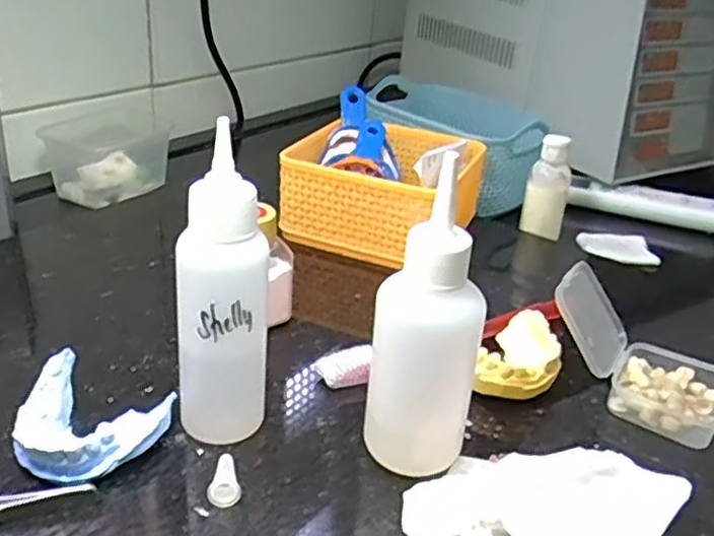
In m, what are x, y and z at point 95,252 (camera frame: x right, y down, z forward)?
(-0.222, -0.013, 0.593)

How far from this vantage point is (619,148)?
64.7 cm

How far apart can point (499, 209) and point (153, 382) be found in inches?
14.09

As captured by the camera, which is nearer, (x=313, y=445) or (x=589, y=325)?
(x=313, y=445)

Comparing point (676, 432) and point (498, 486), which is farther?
point (676, 432)

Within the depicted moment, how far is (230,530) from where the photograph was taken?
0.940 ft

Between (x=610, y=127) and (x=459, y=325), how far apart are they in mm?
430

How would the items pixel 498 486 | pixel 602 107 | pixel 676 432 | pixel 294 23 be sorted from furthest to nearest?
1. pixel 294 23
2. pixel 602 107
3. pixel 676 432
4. pixel 498 486

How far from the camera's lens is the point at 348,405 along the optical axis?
0.360 meters

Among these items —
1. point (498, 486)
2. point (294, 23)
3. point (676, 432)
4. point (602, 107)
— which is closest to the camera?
point (498, 486)

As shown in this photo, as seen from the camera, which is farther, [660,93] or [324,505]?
[660,93]

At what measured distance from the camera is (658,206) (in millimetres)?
661

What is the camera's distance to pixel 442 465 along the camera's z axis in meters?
0.319

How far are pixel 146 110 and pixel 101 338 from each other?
1.217ft

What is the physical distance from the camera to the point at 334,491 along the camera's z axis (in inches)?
12.08

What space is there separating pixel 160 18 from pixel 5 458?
1.654ft

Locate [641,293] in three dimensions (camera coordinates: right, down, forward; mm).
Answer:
(265, 24, 651)

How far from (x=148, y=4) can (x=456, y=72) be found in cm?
35.7

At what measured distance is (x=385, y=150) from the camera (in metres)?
0.564

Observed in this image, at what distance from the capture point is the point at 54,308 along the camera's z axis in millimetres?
582

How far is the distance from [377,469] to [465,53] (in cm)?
60.6

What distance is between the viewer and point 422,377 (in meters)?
0.297

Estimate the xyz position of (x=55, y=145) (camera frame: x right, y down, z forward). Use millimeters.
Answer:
(-245, -99, 567)
